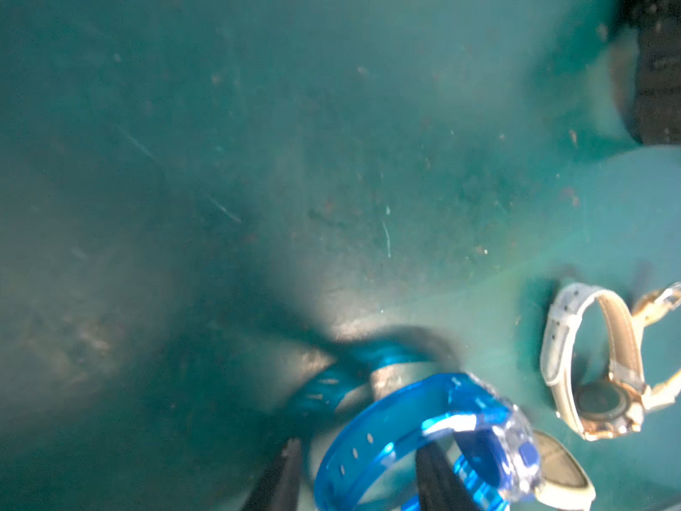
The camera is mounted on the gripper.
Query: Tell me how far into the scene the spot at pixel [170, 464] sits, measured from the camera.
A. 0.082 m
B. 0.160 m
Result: A.
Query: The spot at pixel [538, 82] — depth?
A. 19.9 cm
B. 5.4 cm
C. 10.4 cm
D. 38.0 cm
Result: C.
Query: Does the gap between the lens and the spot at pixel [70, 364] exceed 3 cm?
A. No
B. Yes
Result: B.
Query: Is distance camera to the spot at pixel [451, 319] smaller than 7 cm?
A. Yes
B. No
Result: B.
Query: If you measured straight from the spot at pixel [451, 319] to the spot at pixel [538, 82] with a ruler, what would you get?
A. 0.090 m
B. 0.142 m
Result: A.
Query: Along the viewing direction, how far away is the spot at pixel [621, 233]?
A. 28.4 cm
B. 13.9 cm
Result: B.
